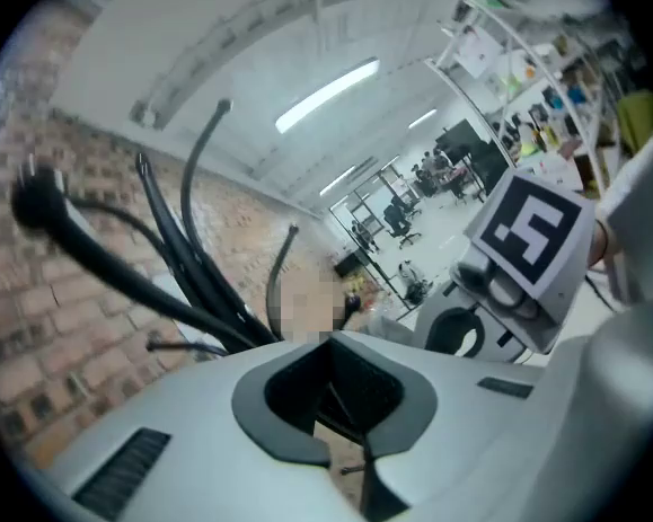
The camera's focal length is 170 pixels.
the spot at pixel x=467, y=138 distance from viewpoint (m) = 2.15
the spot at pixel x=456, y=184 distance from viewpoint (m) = 2.94
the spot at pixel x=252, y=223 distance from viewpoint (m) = 1.12
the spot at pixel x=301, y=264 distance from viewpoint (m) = 1.48
